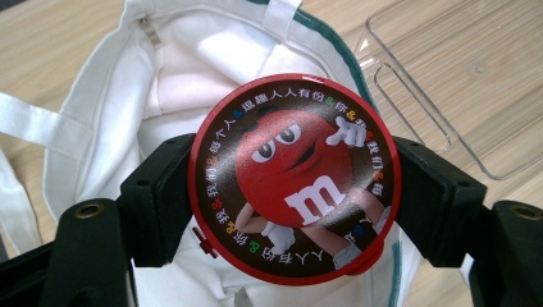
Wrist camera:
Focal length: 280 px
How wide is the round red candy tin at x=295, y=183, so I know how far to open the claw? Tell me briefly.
Something like 6.5 cm.

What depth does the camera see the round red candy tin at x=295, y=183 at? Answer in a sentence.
The camera is 8.4 cm from the round red candy tin at x=295, y=183.

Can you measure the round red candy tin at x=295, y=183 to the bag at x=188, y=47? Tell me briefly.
roughly 23.0 cm

